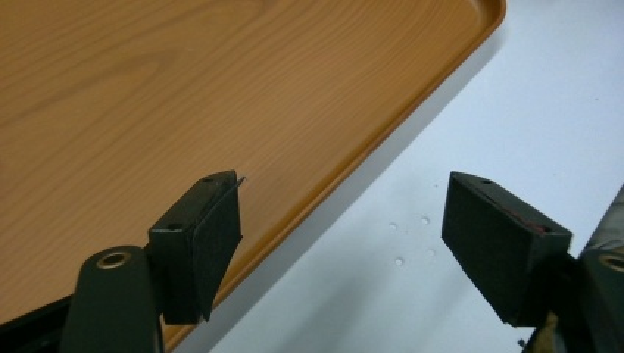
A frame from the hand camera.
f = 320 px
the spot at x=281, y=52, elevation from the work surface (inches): 0.0
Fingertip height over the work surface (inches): 1.3
